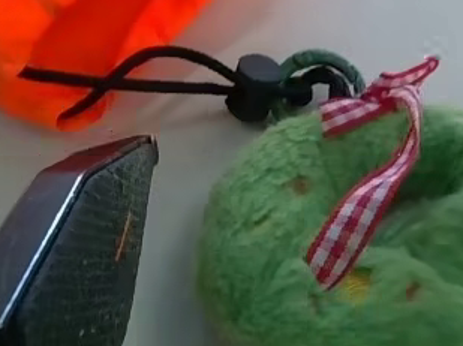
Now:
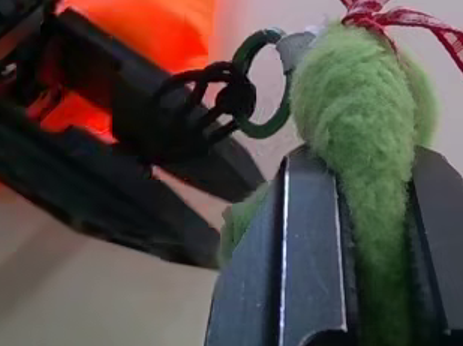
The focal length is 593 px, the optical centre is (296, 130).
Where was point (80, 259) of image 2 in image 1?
hidden
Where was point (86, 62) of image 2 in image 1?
moved
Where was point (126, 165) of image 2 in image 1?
moved
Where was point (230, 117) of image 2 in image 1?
moved
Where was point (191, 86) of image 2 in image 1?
moved
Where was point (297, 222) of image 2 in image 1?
on the gripper
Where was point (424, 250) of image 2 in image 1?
on the gripper
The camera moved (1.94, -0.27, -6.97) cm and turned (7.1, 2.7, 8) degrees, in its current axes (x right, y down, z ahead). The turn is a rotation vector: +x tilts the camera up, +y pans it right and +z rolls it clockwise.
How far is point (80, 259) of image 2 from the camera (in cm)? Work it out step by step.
Same point in image 1: hidden, so can't triangulate
Depth ~ 17.5 cm
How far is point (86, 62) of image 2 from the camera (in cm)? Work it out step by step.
Same point in image 1: it moved, so can't triangulate
Depth ~ 15.8 cm
